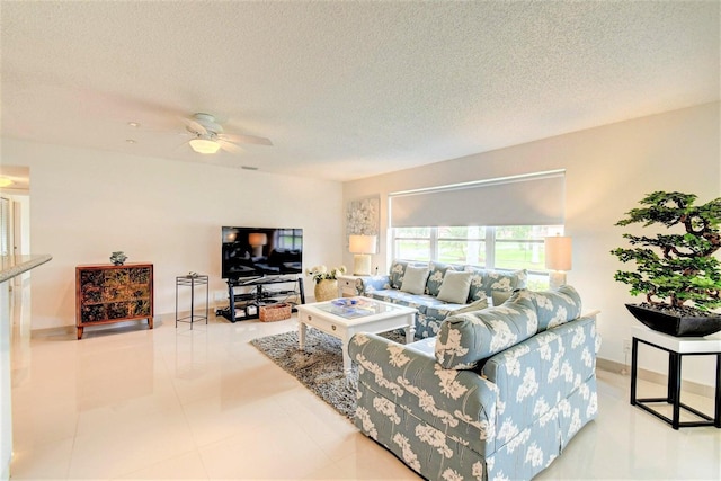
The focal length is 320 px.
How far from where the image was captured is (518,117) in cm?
297

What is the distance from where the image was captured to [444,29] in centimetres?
172

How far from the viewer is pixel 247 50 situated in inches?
75.6

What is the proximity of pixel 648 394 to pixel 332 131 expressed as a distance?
3773mm

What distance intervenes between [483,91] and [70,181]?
199 inches

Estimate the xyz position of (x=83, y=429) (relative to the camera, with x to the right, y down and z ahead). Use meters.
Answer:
(-1.87, 1.28, 2.15)

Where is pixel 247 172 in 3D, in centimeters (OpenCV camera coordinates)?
(-196, -117, 549)

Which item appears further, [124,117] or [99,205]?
[99,205]

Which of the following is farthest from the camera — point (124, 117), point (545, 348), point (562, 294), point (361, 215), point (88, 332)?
point (361, 215)

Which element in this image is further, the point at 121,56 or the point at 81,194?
the point at 81,194

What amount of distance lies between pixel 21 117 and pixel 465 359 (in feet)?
14.5

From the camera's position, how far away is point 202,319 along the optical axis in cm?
482

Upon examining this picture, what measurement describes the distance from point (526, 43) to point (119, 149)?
481 centimetres

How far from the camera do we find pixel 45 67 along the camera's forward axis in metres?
2.12

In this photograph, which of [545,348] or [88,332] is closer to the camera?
[545,348]

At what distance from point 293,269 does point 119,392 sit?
3.10 metres

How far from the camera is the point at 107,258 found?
4.39 metres

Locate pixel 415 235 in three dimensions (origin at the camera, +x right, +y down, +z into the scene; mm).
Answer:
(934, -77, 5414)

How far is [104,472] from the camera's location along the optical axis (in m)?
1.77

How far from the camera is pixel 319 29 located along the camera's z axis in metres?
1.72

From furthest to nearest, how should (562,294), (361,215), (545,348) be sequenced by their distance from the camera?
(361,215) → (562,294) → (545,348)

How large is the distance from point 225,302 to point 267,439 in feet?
12.0

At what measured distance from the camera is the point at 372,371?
197 centimetres
